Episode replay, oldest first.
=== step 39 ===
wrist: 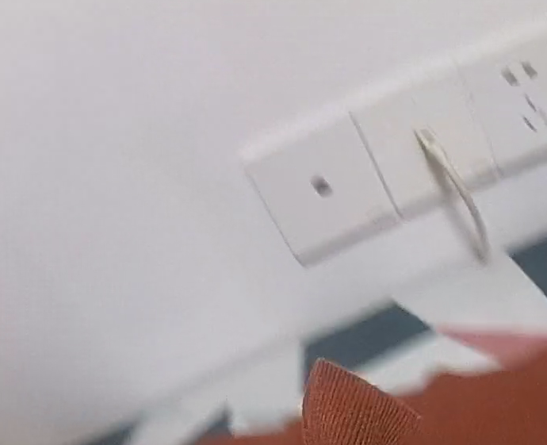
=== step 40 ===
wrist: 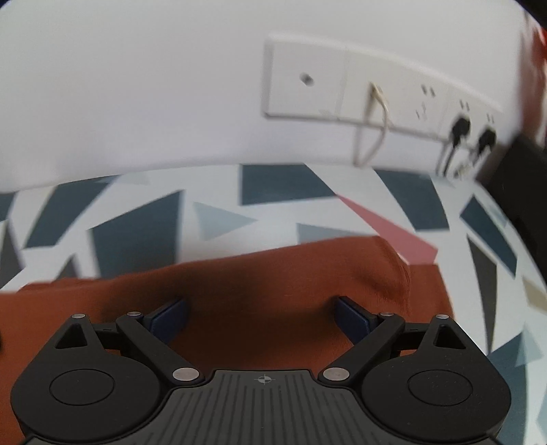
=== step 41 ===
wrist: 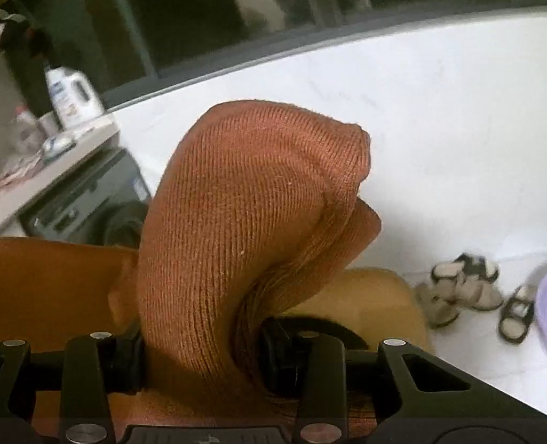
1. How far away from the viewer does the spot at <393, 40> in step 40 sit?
0.204 meters.
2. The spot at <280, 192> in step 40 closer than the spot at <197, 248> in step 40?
Nope.
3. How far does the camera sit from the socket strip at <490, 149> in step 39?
0.435 meters.
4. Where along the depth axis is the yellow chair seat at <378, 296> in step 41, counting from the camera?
0.537 meters.
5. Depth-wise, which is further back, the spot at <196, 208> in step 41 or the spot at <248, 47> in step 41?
The spot at <248, 47> in step 41.
